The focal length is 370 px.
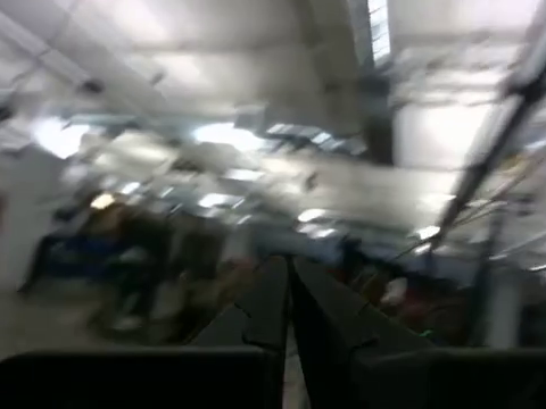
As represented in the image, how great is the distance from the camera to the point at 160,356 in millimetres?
34

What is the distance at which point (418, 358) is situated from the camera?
1.58 inches

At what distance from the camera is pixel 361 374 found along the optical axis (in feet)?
0.178

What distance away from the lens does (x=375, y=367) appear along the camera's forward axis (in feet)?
0.165

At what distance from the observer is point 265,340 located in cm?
6.0

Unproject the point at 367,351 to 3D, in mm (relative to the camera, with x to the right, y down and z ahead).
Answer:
(15, 23, 57)

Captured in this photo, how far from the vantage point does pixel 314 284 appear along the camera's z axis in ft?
0.278

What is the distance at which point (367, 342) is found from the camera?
60mm

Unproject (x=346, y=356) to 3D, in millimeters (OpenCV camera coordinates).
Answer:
(12, 25, 60)

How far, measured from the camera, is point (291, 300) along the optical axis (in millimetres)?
90

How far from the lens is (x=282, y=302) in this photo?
0.250 feet
